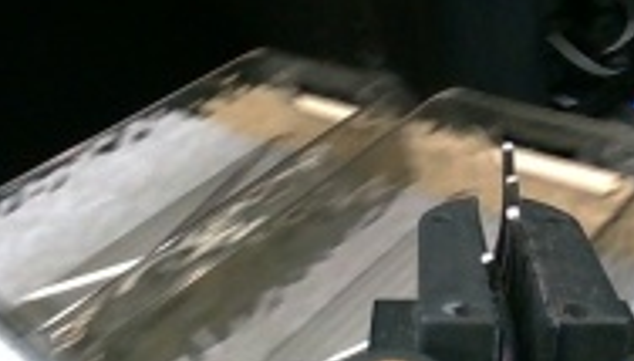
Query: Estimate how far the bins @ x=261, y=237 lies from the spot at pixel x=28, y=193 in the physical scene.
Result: Roughly 6.6 in
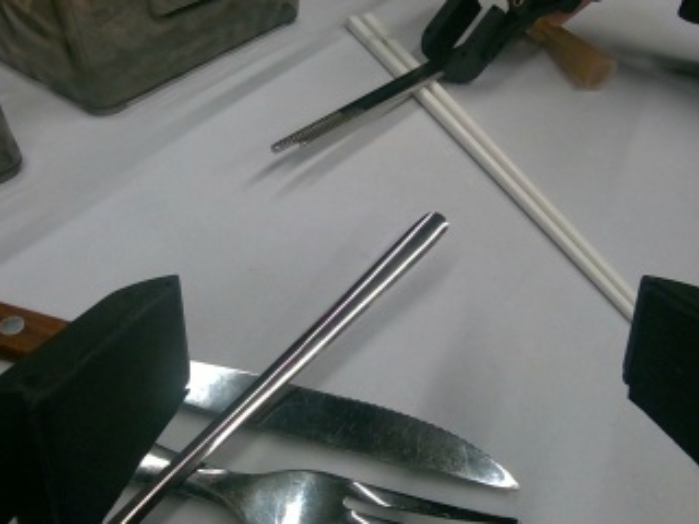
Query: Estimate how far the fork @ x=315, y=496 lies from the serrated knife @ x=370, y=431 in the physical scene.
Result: Roughly 0.9 in
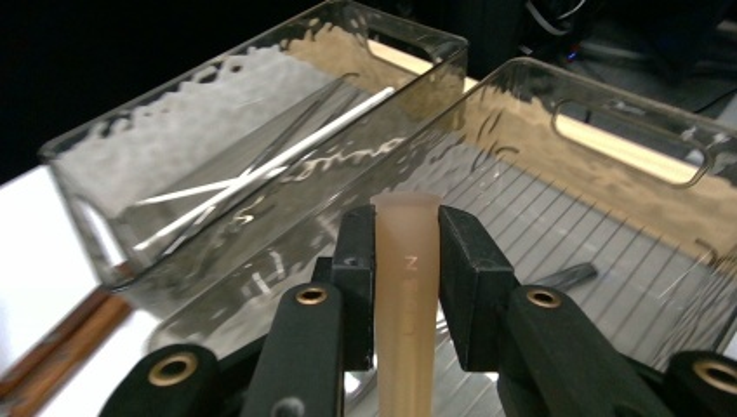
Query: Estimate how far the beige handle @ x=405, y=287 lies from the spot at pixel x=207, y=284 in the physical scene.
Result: Roughly 6.2 in
